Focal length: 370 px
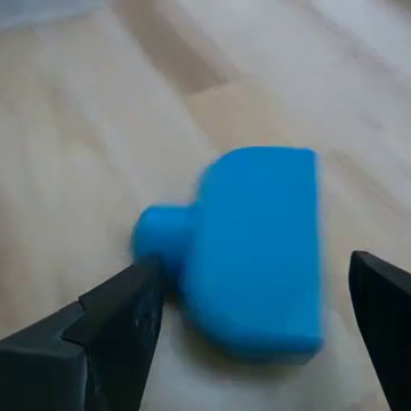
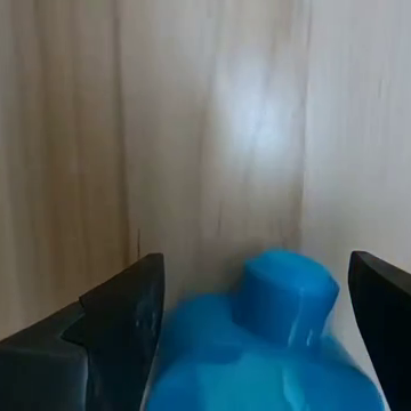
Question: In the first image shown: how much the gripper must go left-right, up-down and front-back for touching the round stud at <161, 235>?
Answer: Getting the fingertips onto the round stud at <161, 235> requires moving 2.8 centimeters to the left, 0.8 centimeters up and 0.7 centimeters forward.

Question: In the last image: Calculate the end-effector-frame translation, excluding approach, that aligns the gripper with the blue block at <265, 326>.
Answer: The lateral and vertical move bringing the gripper in line with the blue block at <265, 326> is 0.2 centimeters to the right and 0.9 centimeters down.

